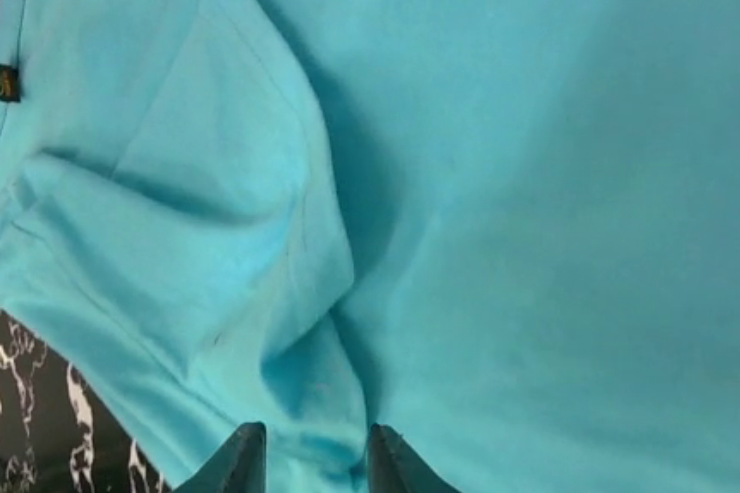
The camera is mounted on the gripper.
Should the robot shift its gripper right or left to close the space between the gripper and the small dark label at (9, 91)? left
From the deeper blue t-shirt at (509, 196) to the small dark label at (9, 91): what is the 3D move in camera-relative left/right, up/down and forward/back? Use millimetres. 188 millimeters to the left, 74 millimeters up, 120 millimeters forward
